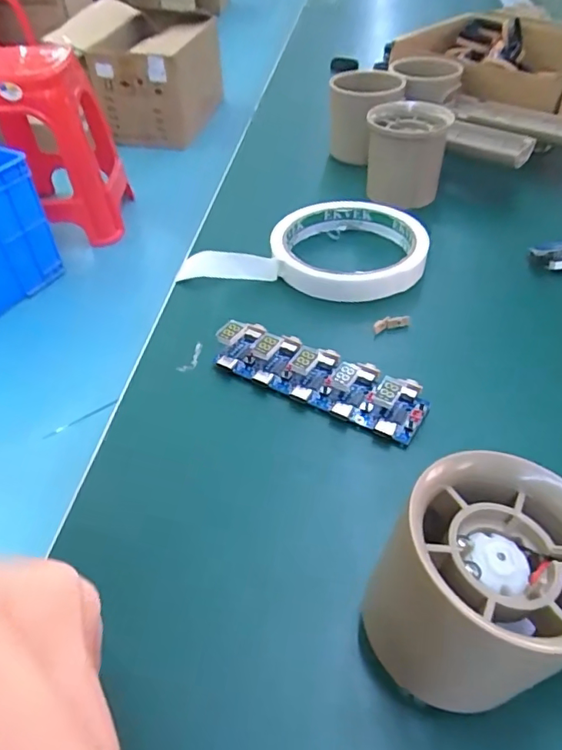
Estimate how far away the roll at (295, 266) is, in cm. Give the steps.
Edge pixels: (184, 261), (426, 261)
Real size ≈ 15.0 cm
Size in pixels = 426 − 184 = 242 px
Focal length ≈ 530 px
Depth = focal length × real size ÷ size in pixels = 530 × 15.0 ÷ 242 = 32.9 cm
